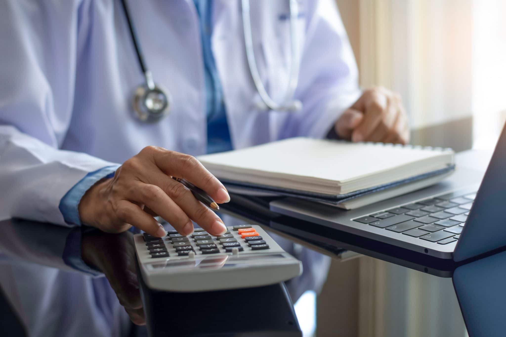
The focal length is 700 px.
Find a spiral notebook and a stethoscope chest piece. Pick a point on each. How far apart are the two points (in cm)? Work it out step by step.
Spiral notebook: at (330, 169), depth ≈ 64.9 cm
Stethoscope chest piece: at (151, 103), depth ≈ 87.6 cm
Difference across the image ≈ 21.5 cm
Depth difference = 87.6 - 64.9 = 22.7 cm
Distance = √(difference across the image² + depth difference²) = √(21.5² + 22.7²) = 31.3 cm
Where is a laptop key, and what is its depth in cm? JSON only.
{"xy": [391, 221], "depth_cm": 57.4}
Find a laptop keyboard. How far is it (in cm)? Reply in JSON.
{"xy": [426, 218], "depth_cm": 57.8}
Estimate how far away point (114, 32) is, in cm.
88.0
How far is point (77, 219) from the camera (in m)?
0.64
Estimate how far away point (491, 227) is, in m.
0.49
